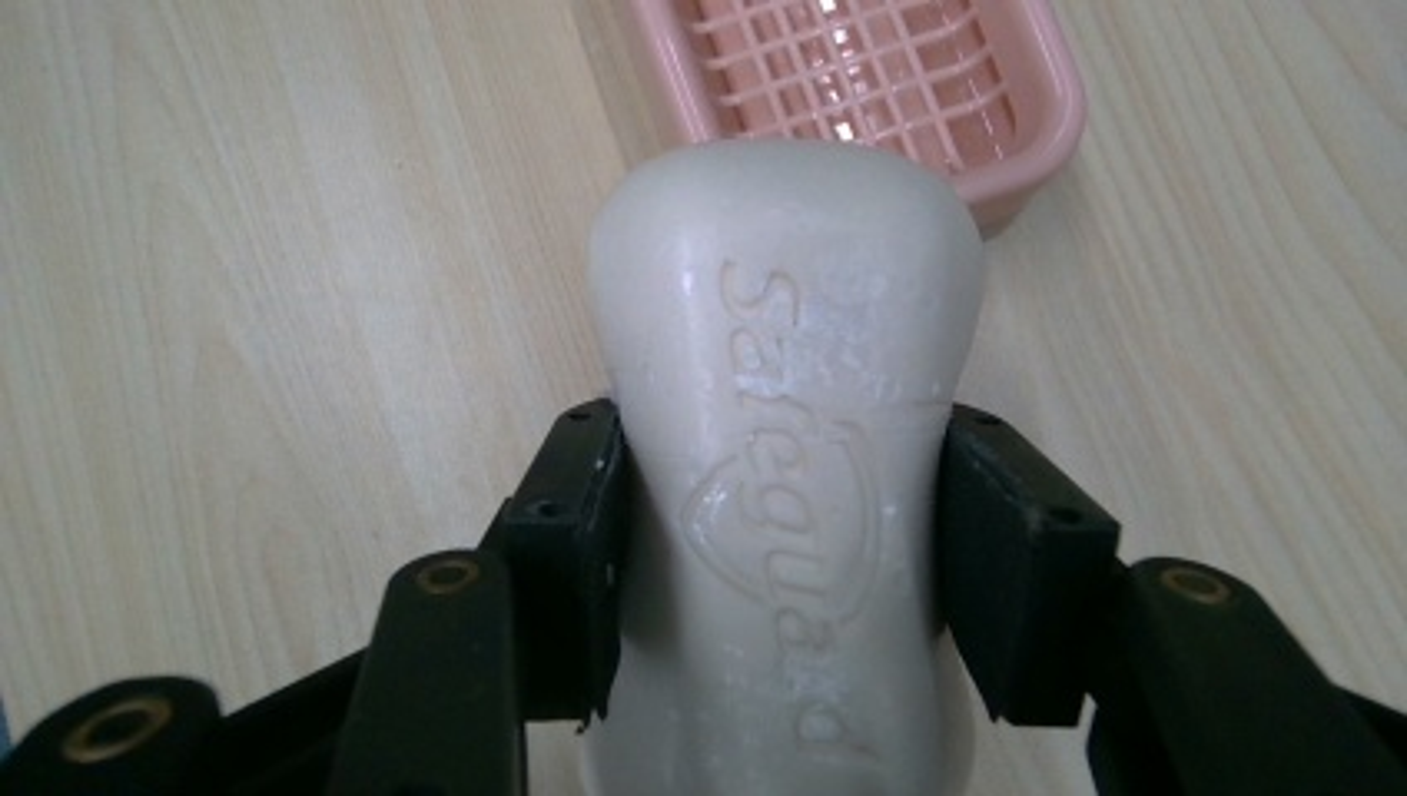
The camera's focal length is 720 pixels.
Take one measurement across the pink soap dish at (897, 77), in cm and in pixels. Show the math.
Physical size ≈ 8.6 cm
Opposite edges: (675, 116), (1083, 116)
Size in the image = 1083 - 675 = 408 px
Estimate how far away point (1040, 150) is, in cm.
15.1
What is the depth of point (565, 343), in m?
0.180
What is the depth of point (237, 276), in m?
0.182
